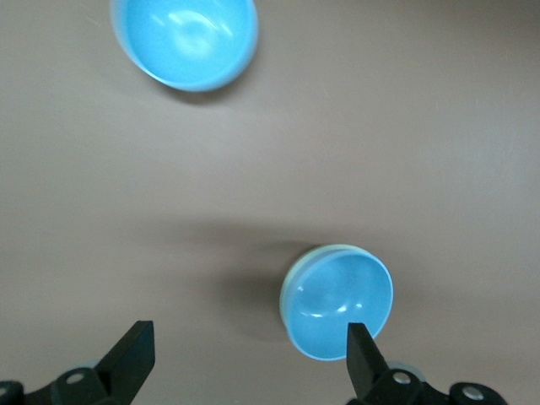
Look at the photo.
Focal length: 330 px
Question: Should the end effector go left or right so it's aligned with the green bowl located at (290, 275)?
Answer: right

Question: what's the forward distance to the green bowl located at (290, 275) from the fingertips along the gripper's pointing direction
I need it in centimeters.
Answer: 21.9

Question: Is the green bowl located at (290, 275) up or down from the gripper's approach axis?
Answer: down

